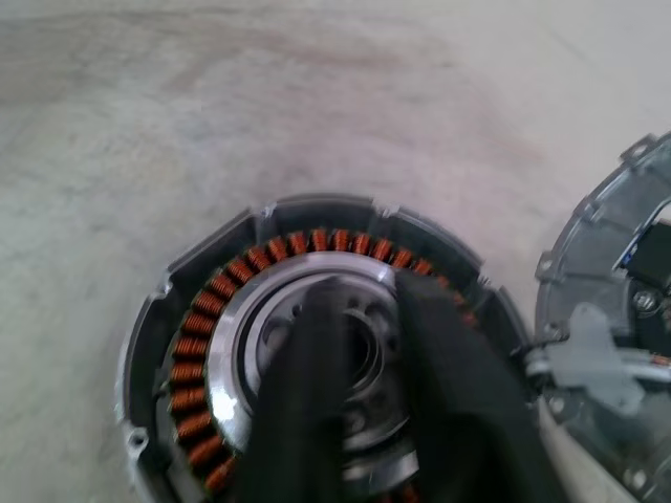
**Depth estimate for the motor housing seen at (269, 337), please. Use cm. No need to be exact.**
About 10 cm.

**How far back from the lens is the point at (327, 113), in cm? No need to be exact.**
About 19 cm.

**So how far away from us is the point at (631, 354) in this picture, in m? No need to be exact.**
About 0.08 m.

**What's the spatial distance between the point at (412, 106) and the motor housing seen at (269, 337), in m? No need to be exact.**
About 0.15 m.

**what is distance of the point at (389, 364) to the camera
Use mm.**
About 90 mm.

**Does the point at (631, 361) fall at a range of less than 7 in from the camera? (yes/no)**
Yes.

